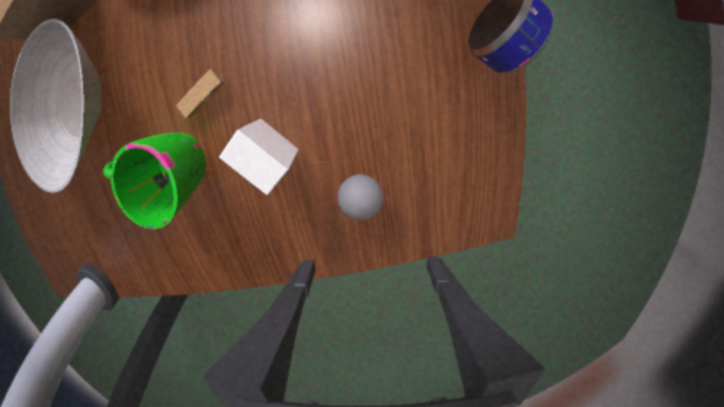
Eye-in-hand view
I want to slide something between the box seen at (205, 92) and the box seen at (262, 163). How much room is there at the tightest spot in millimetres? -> 51 millimetres
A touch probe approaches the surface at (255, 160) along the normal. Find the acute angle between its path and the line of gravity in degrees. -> 0 deg
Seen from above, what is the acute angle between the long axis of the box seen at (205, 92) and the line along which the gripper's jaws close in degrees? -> 33 deg
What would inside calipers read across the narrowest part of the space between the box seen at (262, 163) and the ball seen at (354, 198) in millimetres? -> 51 millimetres
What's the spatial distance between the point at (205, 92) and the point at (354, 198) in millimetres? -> 169 millimetres
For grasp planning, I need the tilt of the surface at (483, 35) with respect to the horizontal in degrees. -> 90 deg
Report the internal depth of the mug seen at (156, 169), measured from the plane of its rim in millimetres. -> 71 millimetres
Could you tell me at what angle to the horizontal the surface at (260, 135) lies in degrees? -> 90 deg
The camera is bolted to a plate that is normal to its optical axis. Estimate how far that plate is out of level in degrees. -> 25 deg
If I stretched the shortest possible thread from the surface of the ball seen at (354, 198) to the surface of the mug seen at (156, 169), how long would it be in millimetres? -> 135 millimetres
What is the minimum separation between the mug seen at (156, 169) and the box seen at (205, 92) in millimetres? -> 16 millimetres
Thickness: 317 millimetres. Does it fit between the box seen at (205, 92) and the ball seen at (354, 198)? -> no
